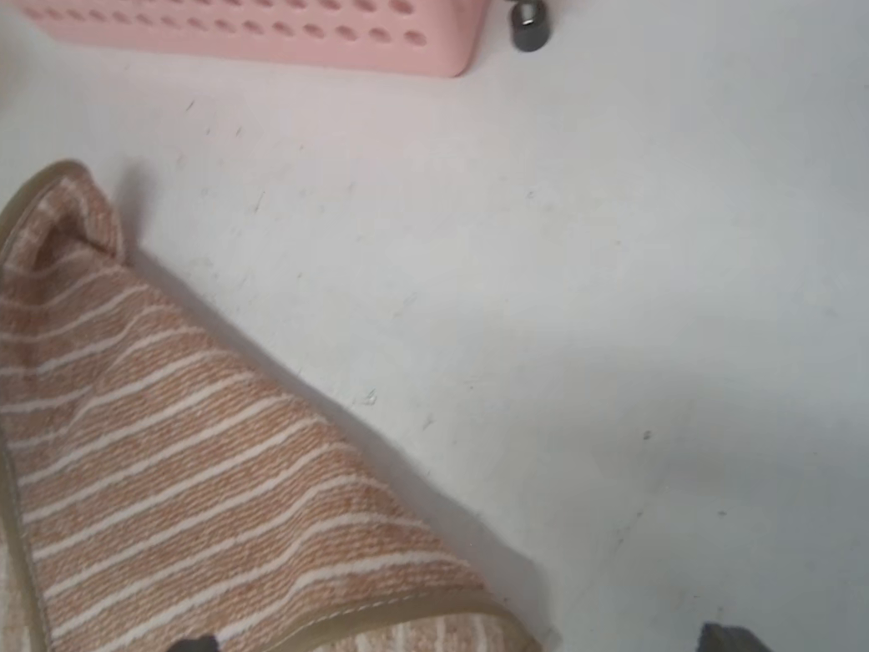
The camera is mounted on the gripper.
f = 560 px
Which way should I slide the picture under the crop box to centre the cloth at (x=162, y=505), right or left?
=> right
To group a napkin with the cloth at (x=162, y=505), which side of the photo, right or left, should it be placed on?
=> left
